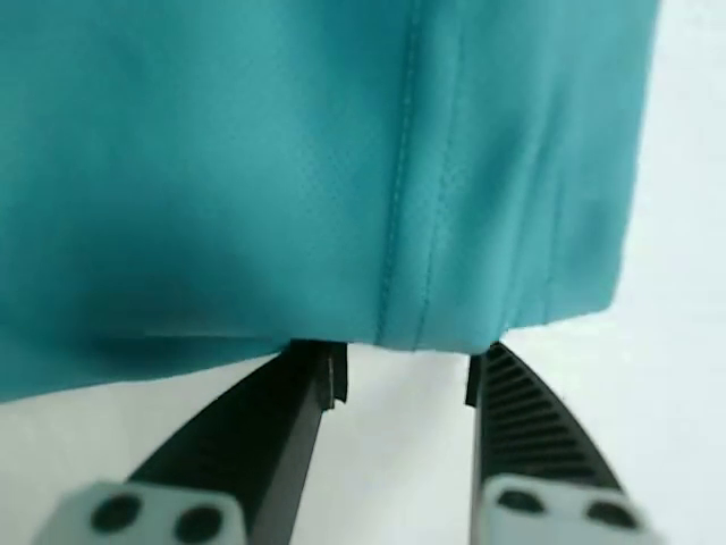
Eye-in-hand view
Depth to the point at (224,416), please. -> 9.8 centimeters or so.
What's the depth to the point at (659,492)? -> It's roughly 15.0 centimeters from the lens.
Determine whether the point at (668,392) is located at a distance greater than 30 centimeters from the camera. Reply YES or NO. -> NO
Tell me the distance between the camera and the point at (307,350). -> Estimated at 12.5 centimeters.
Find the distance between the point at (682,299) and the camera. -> It's 13.0 centimeters away.
